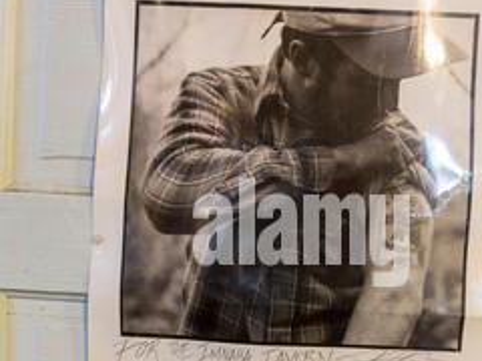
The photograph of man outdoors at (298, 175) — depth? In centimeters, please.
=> 118.6 centimeters.
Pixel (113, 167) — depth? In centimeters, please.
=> 119.6 centimeters.
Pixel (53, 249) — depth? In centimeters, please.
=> 121.1 centimeters.
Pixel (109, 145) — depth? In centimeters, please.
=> 119.6 centimeters.
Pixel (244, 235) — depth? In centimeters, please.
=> 119.2 centimeters.
